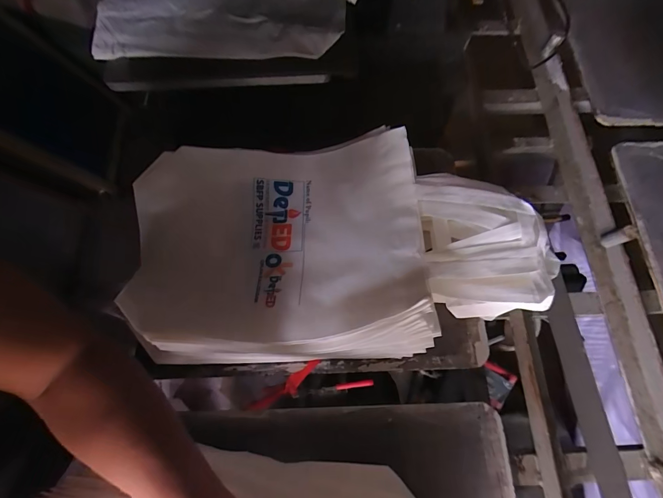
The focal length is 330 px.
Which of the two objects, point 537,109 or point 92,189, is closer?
point 537,109

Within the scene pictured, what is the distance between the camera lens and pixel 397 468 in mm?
459

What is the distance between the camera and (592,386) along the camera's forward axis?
0.541 metres

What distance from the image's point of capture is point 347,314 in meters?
0.442

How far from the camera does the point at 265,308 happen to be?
1.546 ft

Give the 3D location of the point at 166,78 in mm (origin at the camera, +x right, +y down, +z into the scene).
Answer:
(-269, -278, 544)

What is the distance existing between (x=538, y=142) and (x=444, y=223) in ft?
1.088

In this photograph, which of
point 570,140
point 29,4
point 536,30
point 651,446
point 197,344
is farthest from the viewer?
point 29,4

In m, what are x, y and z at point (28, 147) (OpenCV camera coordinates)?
(-1.084, -0.364, 1.189)

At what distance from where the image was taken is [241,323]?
1.504 ft

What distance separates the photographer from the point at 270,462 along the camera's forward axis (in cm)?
46.1

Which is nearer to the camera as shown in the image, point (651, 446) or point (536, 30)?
point (651, 446)

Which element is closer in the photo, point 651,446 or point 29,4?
point 651,446

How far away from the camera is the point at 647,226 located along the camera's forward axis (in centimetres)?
60.4

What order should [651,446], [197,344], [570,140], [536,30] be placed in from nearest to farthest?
[197,344] < [651,446] < [570,140] < [536,30]

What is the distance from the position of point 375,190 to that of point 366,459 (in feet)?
1.278

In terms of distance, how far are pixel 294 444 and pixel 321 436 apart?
0.130 feet

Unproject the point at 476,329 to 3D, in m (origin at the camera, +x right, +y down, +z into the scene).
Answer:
(0.234, 0.130, 0.537)

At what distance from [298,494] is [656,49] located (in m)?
1.261

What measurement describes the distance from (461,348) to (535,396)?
0.394 feet

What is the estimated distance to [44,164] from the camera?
4.026ft

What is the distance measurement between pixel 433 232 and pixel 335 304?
8.78 inches

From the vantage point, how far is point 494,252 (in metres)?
0.489
